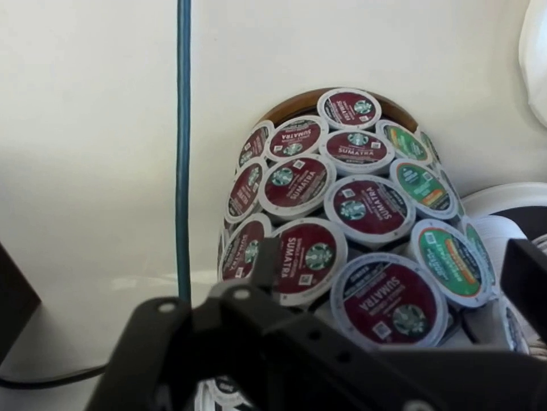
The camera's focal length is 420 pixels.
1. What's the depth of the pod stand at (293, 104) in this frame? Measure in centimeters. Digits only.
36.2
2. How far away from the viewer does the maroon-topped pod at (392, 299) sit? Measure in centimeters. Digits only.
18.0
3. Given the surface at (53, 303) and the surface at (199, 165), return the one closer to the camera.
surface at (199, 165)
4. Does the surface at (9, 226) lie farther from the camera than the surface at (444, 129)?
yes
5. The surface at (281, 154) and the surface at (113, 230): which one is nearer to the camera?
surface at (281, 154)
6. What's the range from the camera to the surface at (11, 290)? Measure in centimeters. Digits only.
51.1
